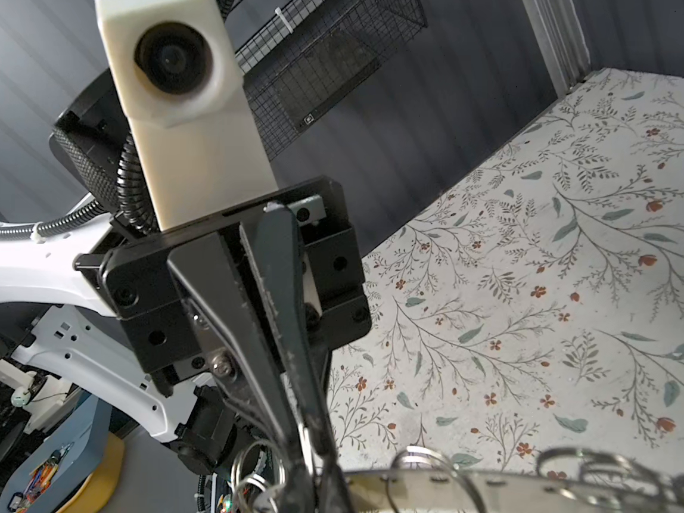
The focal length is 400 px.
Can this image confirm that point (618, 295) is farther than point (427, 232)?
No

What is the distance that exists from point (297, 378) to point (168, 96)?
88 mm

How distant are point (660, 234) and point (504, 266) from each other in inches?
6.34

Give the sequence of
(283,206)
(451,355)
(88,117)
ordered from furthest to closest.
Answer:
(451,355) → (88,117) → (283,206)

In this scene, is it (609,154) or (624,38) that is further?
(624,38)

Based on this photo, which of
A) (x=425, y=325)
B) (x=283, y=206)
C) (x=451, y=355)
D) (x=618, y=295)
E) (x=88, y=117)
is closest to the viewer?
(x=283, y=206)

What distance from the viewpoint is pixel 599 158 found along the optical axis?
567 mm

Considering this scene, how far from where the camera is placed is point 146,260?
14.1 centimetres

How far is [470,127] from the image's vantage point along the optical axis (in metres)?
0.774

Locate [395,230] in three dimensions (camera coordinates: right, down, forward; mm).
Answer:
(106, -50, 823)

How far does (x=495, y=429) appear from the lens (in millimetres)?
414

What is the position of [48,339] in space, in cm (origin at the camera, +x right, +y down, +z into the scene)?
(-30.7, 8.1, 40.1)

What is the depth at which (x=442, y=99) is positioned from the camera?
2.420 ft

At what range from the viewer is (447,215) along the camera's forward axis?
0.689 meters

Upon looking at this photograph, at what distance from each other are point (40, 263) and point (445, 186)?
68.9cm

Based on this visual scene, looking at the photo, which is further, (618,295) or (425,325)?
(425,325)

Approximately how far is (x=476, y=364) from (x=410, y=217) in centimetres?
39.6

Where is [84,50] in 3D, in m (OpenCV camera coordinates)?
(-0.382, -0.286, 0.571)

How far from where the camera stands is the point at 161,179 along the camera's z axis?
14.7 cm

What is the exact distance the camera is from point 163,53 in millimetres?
113

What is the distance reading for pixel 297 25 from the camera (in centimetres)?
60.8

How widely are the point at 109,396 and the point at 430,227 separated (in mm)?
522

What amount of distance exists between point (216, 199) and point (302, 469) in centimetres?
10.5
